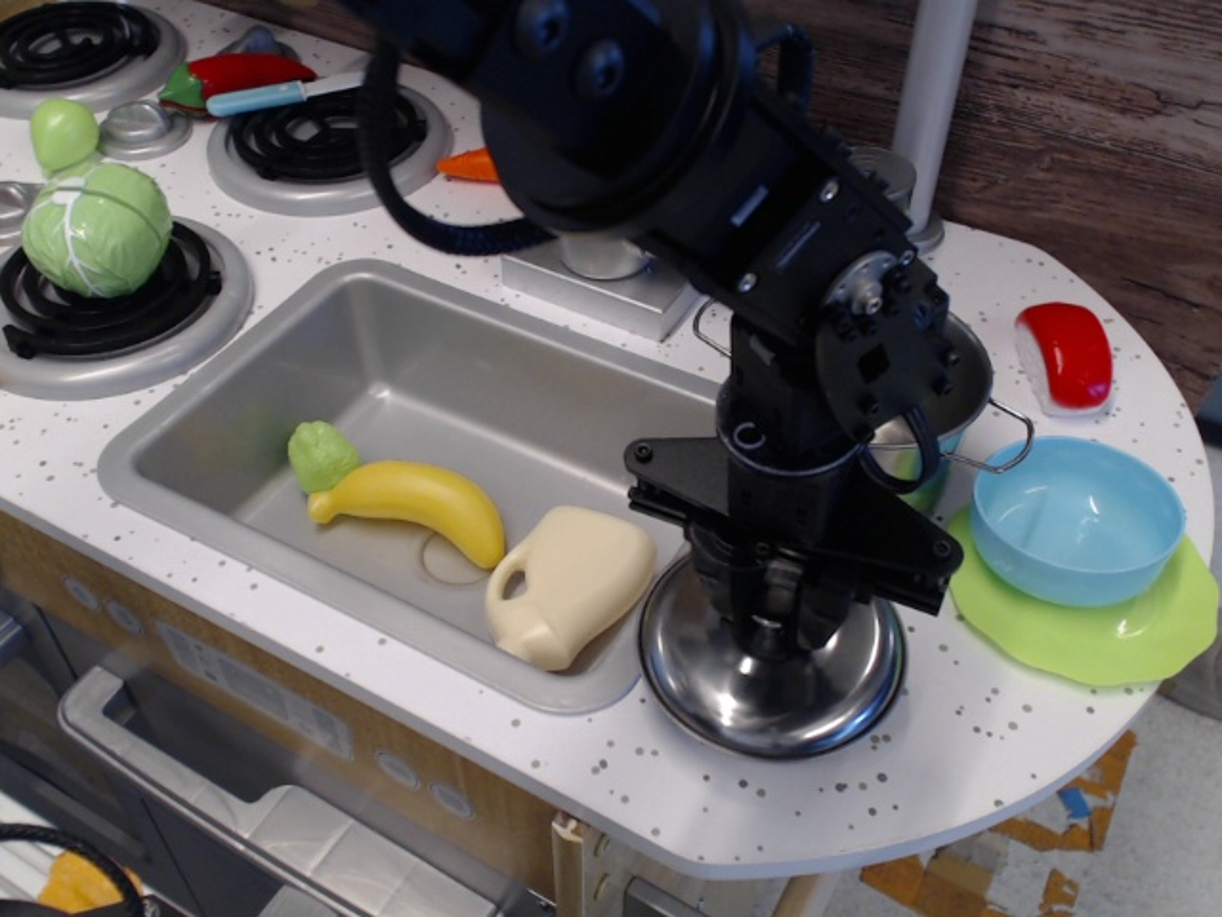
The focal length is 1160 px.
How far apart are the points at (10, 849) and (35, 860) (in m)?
0.007
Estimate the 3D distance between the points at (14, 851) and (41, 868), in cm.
0.9
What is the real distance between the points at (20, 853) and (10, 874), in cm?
0.5
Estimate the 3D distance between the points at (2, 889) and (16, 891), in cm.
0.3
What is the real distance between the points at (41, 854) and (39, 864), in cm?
0.2
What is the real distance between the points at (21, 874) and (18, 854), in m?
0.005
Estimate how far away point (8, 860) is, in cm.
26.8
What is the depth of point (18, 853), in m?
0.27
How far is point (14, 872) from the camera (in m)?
0.27
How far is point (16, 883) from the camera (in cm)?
26.4
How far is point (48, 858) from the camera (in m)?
0.27
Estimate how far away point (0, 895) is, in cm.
26.2
